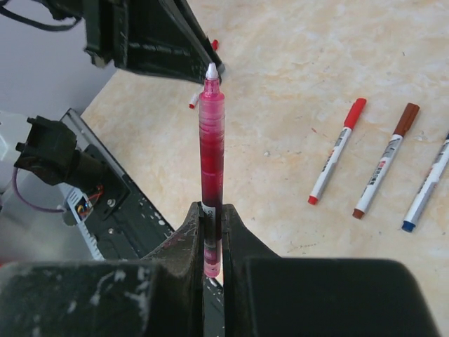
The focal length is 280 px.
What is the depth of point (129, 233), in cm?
43.2
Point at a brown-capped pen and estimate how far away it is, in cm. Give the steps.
Pixel: (412, 109)
Edge pixels: (357, 217), (414, 105)
Size in pixels = sqrt((414 - 357)**2 + (217 - 105)**2) = 126 px
Physical size ~ 13.8 cm
Depth = focal length * physical size / size in pixels = 280 * 13.8 / 126 = 30.7 cm
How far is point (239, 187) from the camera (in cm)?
37.2
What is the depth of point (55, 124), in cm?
43.3
